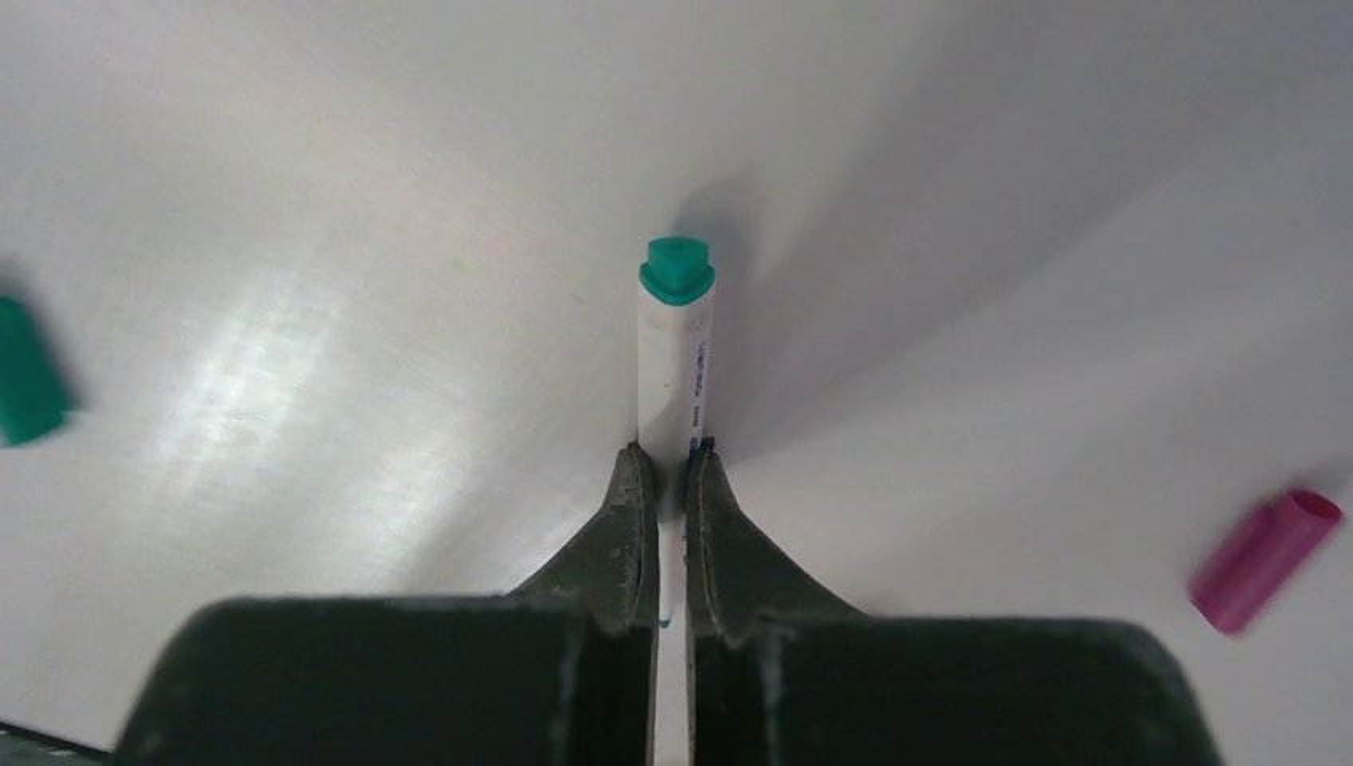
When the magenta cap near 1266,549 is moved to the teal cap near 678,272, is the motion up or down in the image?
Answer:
up
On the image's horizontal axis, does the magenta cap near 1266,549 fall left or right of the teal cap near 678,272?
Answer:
right
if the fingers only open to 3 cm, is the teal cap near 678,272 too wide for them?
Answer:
no
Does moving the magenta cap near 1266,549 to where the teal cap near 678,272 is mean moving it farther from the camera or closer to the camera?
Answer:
closer
